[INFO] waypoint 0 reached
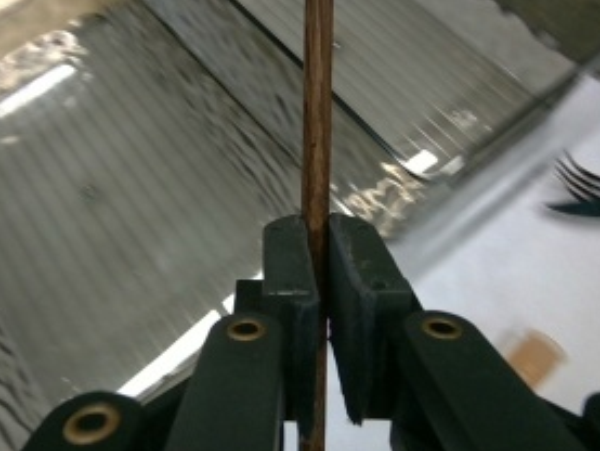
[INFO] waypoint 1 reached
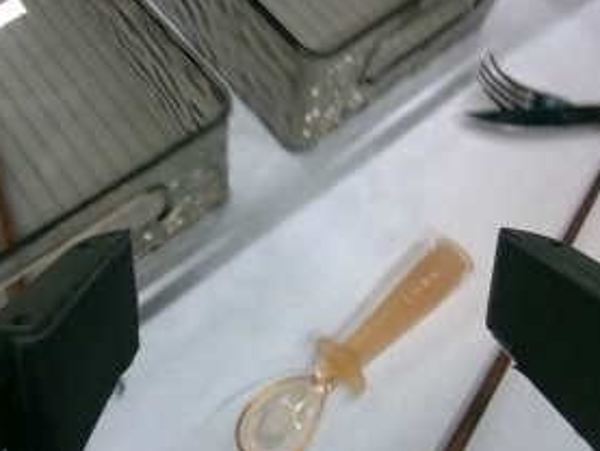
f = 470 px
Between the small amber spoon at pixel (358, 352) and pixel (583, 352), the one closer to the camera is pixel (583, 352).
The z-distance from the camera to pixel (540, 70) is 27.5 cm.
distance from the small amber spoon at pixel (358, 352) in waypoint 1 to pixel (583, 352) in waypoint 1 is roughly 13.2 cm
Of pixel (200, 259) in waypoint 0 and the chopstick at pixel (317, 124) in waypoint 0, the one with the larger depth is pixel (200, 259) in waypoint 0.
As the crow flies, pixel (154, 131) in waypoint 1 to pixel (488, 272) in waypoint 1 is 17.9 cm.
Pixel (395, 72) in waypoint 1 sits 23.8 cm from the camera.
